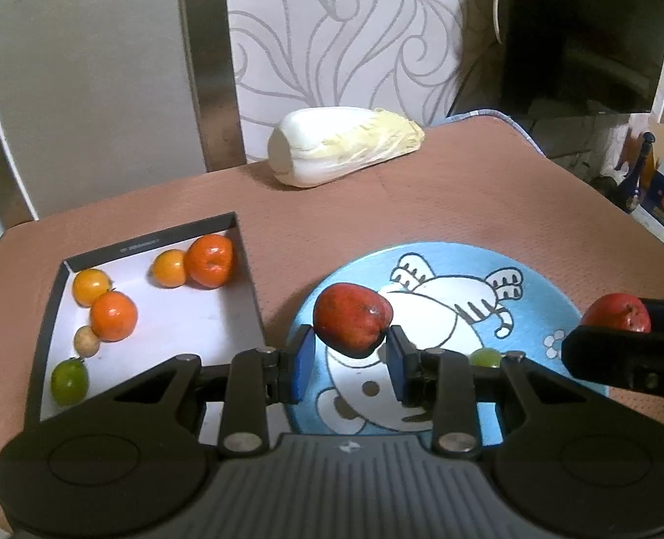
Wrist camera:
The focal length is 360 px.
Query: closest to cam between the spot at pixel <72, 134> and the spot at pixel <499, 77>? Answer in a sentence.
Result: Comparing how far the spot at pixel <72, 134> and the spot at pixel <499, 77> are from the camera, the nearer is the spot at pixel <72, 134>.
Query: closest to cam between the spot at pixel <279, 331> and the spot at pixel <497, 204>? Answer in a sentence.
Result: Comparing how far the spot at pixel <279, 331> and the spot at pixel <497, 204> are from the camera, the nearer is the spot at pixel <279, 331>.
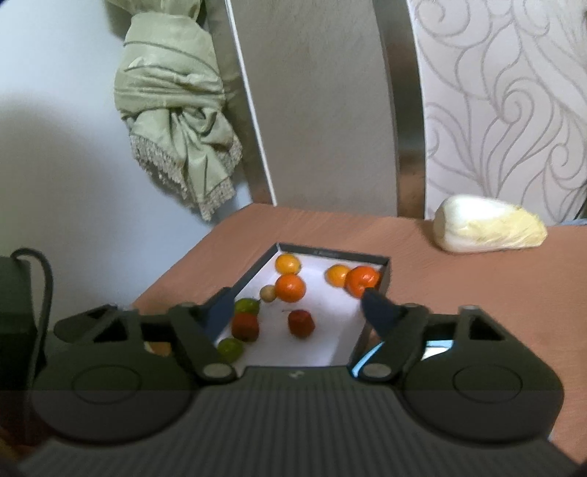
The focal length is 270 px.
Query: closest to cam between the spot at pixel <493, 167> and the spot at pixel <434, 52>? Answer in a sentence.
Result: Comparing how far the spot at pixel <493, 167> and the spot at pixel <434, 52> are from the camera, the nearer is the spot at pixel <434, 52>.
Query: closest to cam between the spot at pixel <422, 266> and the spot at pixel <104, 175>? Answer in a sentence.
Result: Comparing how far the spot at pixel <422, 266> and the spot at pixel <104, 175> are from the camera, the nearer is the spot at pixel <422, 266>.
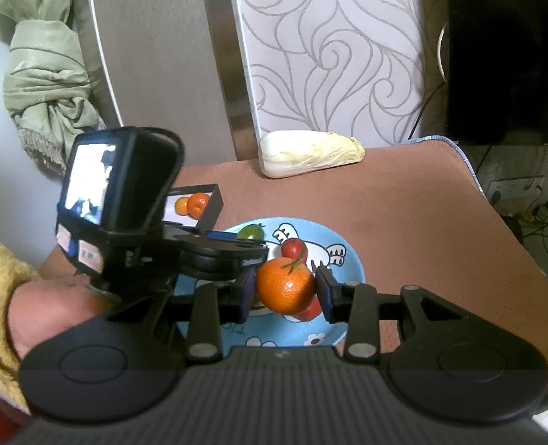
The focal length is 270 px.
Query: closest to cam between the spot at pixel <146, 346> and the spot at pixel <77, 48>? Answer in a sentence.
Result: Comparing how far the spot at pixel <146, 346> and the spot at pixel <77, 48> are from the camera, the nearer is the spot at pixel <146, 346>.
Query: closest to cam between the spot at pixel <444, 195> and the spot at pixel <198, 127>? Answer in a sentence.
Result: Comparing how far the spot at pixel <444, 195> and the spot at pixel <198, 127> are from the camera, the nearer is the spot at pixel <444, 195>.
